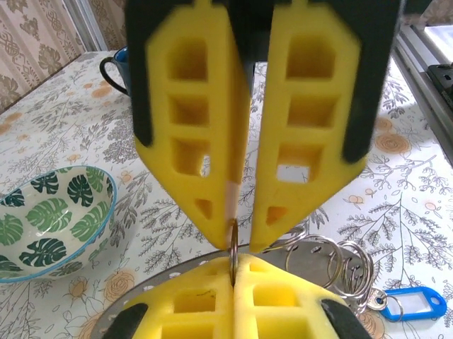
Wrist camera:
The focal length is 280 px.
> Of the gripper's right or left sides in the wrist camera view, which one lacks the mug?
right
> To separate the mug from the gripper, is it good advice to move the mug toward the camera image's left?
yes
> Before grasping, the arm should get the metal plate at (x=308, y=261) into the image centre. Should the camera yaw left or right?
right
